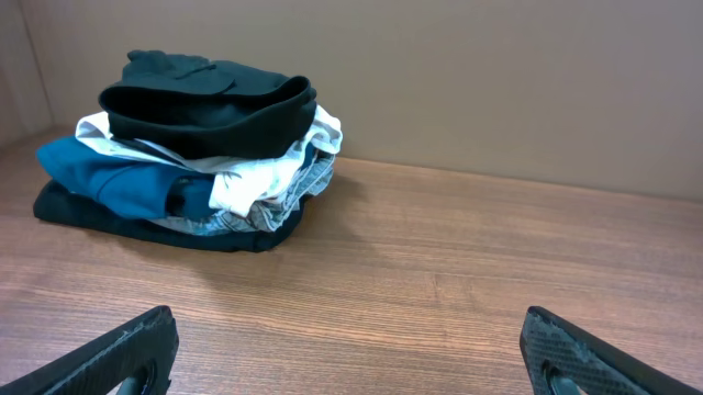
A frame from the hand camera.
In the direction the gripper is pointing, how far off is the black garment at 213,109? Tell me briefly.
The approach-axis offset between the TCP and the black garment at 213,109 is 24.6 centimetres.

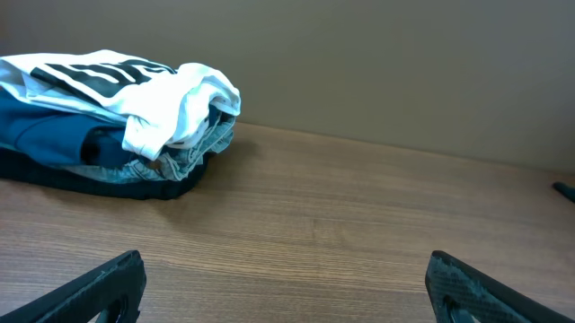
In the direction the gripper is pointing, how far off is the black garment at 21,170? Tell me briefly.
The approach-axis offset between the TCP and the black garment at 21,170 is 22.9 centimetres.

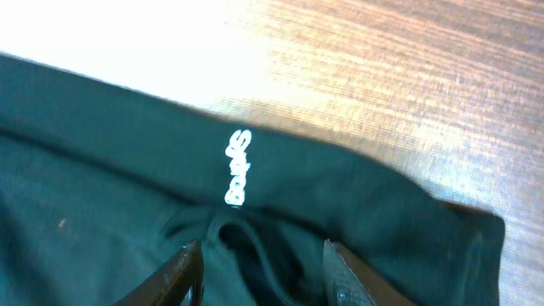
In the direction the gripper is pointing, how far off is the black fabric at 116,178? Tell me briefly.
The approach-axis offset between the TCP and the black fabric at 116,178 is 10.3 centimetres.

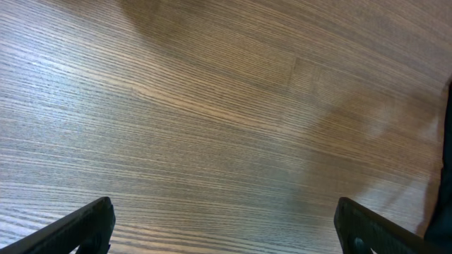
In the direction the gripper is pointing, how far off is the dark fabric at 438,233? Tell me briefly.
The approach-axis offset between the TCP and the dark fabric at 438,233 is 16.9 centimetres.

